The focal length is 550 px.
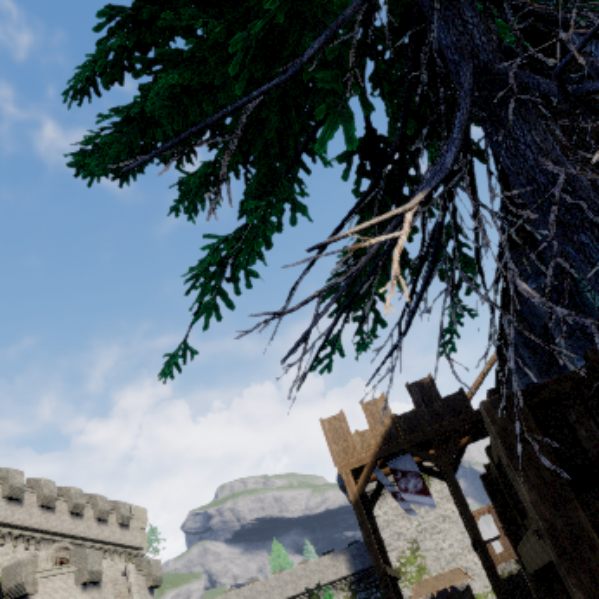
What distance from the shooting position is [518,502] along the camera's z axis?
605 centimetres

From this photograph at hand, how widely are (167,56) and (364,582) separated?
57430 millimetres

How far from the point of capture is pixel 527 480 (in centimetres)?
431

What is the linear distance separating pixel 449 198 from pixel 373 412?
2051 centimetres

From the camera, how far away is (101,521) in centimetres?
4120

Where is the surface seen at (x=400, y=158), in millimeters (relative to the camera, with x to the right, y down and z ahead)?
(634, -843, 3478)

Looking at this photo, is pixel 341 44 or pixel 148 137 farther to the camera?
pixel 148 137

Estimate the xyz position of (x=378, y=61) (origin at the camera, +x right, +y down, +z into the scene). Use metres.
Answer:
(0.49, -1.42, 3.50)

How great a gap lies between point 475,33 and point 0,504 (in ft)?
124

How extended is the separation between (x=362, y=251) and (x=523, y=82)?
1657mm

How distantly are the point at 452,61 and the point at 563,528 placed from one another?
11.3 ft

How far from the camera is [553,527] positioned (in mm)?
4091

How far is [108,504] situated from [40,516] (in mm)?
7240

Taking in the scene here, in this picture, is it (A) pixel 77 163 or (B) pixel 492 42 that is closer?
(B) pixel 492 42

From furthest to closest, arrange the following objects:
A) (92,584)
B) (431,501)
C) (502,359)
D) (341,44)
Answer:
1. (92,584)
2. (431,501)
3. (502,359)
4. (341,44)

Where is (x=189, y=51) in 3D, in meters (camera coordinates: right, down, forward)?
(-0.69, -1.57, 3.80)

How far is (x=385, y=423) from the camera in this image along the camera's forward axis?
22.4 meters

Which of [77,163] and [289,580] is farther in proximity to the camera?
[289,580]

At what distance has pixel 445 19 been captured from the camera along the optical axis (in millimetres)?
3020

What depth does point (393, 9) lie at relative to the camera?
4.62 m

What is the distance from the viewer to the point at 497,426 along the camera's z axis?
4.60 meters

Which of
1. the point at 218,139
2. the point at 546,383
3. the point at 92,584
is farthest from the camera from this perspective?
the point at 92,584

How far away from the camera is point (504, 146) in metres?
2.74
